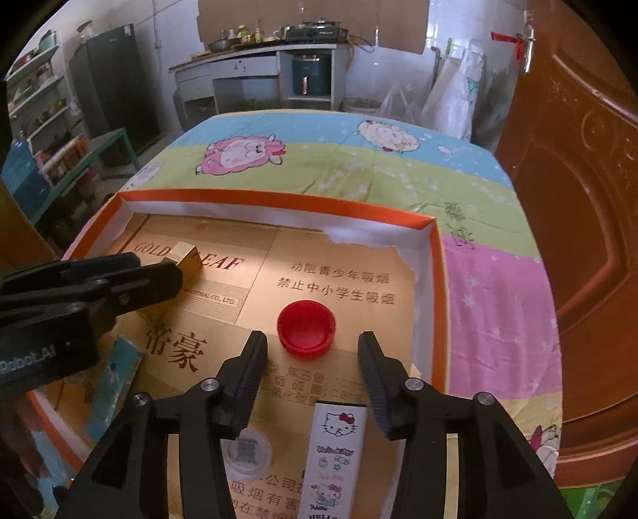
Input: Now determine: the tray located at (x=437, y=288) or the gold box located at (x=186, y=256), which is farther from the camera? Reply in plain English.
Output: Between the tray located at (x=437, y=288) and the gold box located at (x=186, y=256), the greater distance from the camera belongs to the gold box.
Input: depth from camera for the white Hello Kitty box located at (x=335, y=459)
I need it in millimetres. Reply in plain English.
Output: Seen from the camera, the white Hello Kitty box located at (x=335, y=459) lies at a depth of 88mm.
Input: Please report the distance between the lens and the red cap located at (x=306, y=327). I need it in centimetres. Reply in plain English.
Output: Relative to the camera, the red cap located at (x=306, y=327) sits at a depth of 13.2cm.
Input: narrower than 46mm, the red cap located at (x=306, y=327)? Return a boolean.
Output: True
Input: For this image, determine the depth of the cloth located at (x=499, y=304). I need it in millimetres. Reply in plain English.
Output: The z-distance from the camera to the cloth located at (x=499, y=304) is 147mm.
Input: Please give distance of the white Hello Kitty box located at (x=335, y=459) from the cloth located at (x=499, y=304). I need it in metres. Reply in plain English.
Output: The cloth located at (x=499, y=304) lies at a distance from the white Hello Kitty box located at (x=335, y=459) of about 0.156m.
